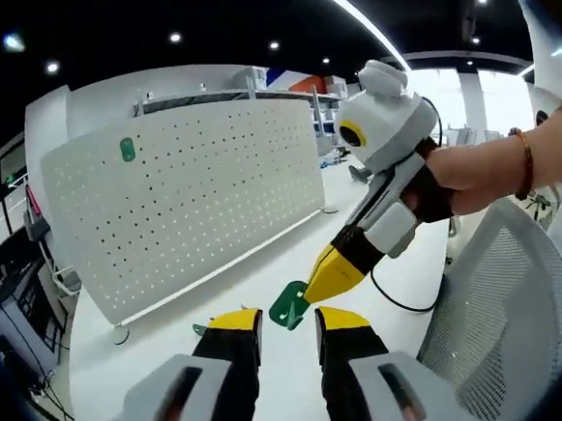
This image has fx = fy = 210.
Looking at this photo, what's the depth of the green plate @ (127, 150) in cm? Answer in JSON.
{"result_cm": 27.9}
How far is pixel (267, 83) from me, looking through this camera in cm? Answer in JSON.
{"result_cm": 335.3}
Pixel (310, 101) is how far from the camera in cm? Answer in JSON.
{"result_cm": 379.2}
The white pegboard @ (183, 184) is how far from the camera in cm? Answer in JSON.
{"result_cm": 36.9}
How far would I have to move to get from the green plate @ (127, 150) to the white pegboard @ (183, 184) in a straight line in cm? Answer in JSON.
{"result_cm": 13.6}
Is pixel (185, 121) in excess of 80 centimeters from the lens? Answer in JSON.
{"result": false}
